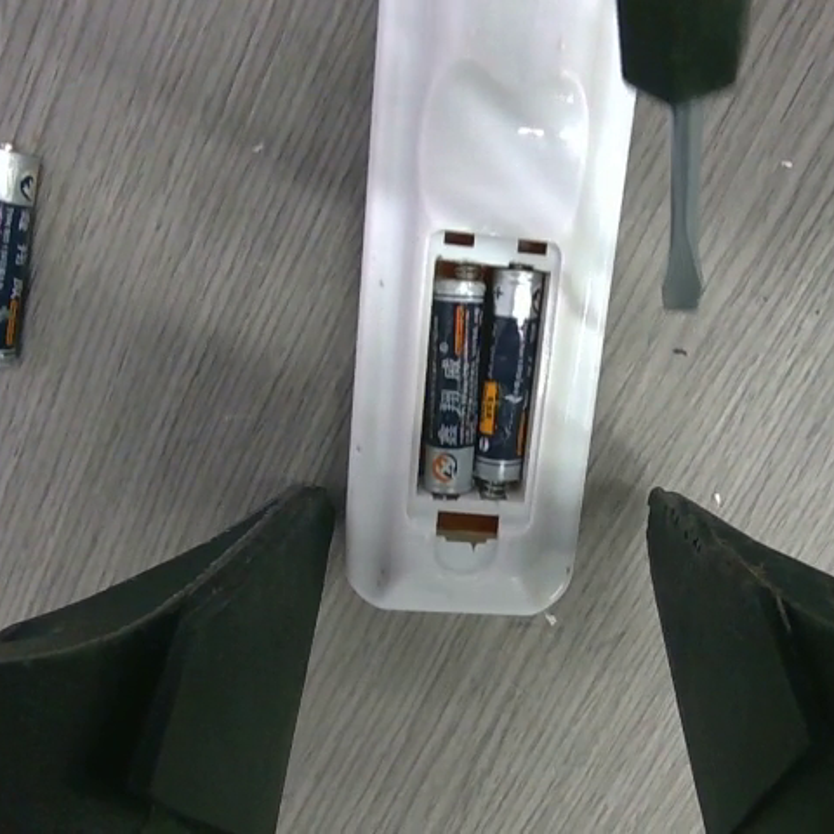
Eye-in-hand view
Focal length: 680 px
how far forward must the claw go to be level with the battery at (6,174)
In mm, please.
33
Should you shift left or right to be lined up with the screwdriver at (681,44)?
right
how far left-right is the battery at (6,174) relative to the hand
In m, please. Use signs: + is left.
0.088
